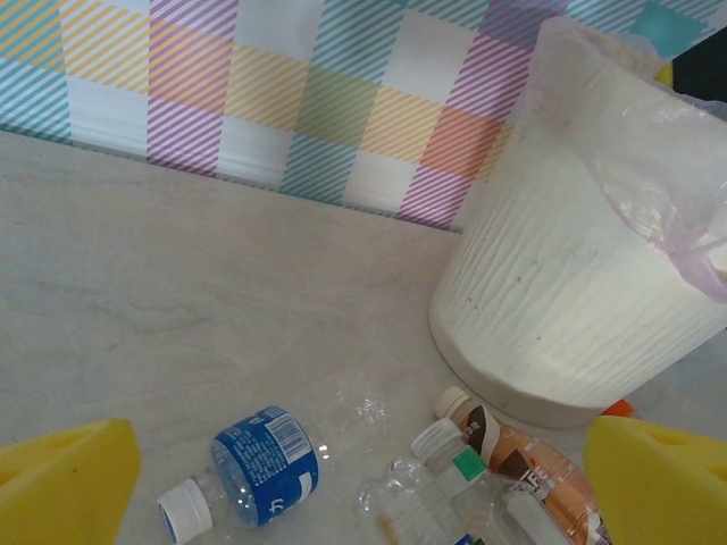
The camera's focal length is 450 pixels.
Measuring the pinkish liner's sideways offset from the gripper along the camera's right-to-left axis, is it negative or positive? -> negative
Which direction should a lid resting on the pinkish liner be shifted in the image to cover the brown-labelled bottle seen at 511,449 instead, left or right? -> left
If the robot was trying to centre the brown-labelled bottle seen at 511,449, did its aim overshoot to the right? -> no
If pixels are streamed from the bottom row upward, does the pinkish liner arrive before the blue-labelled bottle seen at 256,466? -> no
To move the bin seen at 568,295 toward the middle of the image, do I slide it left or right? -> left
